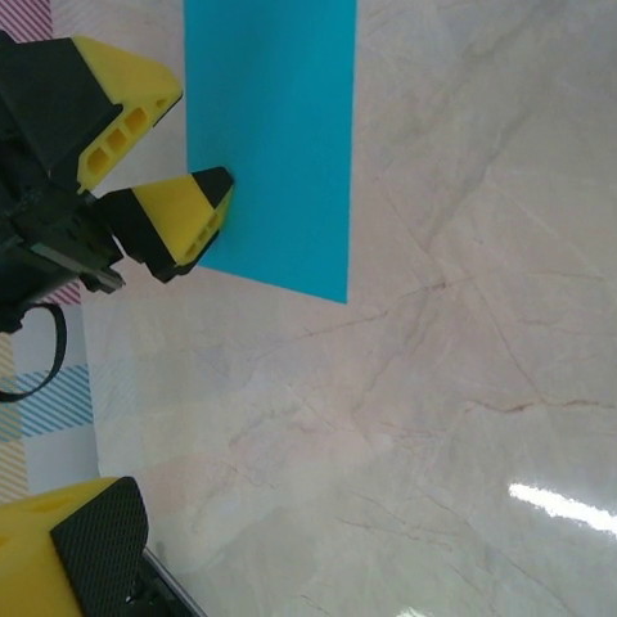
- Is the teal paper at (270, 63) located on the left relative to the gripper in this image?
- yep
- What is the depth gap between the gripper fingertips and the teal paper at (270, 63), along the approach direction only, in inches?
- 9.3 inches
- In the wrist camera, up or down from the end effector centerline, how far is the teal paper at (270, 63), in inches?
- up: 2.8 inches
